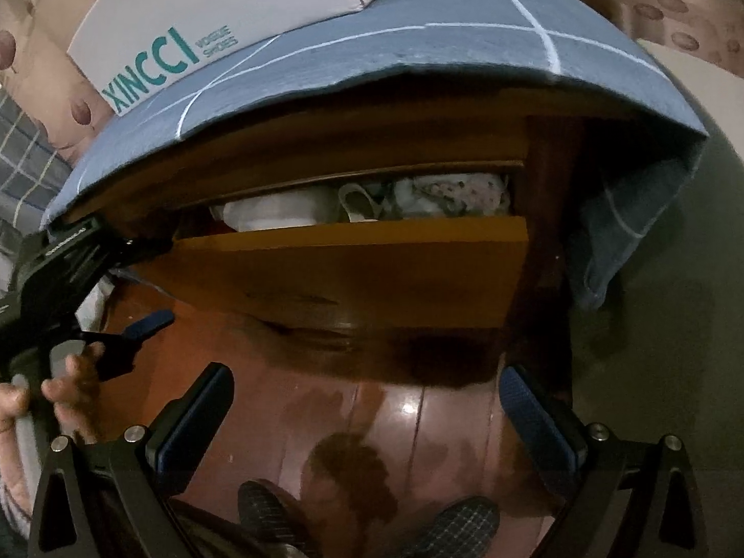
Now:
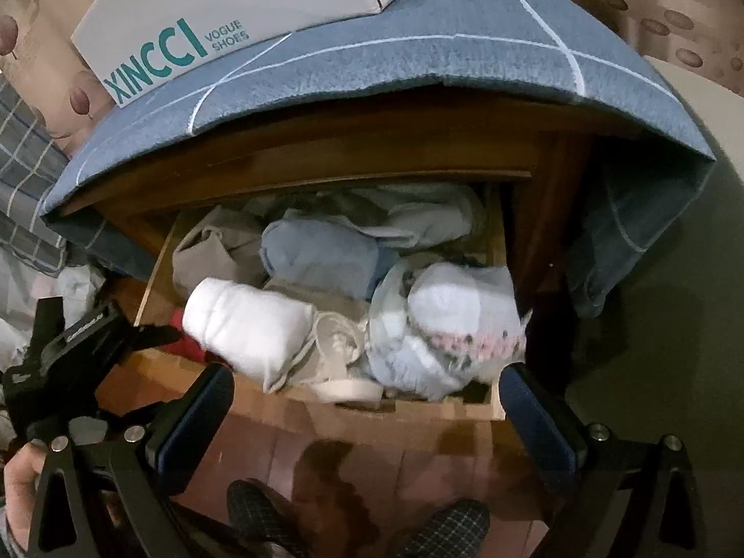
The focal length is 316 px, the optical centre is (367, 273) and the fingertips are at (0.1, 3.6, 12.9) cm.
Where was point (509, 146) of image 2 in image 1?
[499, 135]
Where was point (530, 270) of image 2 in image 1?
[527, 263]
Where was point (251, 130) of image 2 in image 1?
[238, 131]
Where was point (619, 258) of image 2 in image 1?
[617, 246]
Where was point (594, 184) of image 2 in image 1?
[589, 173]
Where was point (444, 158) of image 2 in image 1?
[433, 151]
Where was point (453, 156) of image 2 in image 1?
[441, 149]
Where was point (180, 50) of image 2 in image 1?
[173, 58]
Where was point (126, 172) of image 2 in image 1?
[123, 179]
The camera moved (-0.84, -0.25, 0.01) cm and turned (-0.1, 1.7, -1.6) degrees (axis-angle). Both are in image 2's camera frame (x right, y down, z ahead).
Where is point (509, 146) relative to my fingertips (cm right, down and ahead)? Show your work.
In image 1: (499, 135)
Lens distortion: too large to triangulate
Depth ≈ 13.6 cm
Right of the camera ≈ 7.0 cm
Down from the camera ≈ -6.3 cm
From the fingertips = (right, down, depth) - fingertips = (7.0, -6.3, 13.6) - (0.1, 3.6, 12.9) = (6.9, -9.9, 0.7) cm
Between the fingers? no
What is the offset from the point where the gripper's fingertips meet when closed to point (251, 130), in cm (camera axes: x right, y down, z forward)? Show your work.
In image 1: (238, 131)
Lens distortion: too large to triangulate
Depth ≈ 11.2 cm
Right of the camera ≈ -4.7 cm
Down from the camera ≈ -5.8 cm
From the fingertips = (right, down, depth) - fingertips = (-4.7, -5.8, 11.2) - (0.1, 3.6, 12.9) = (-4.8, -9.4, -1.7) cm
Between the fingers? no
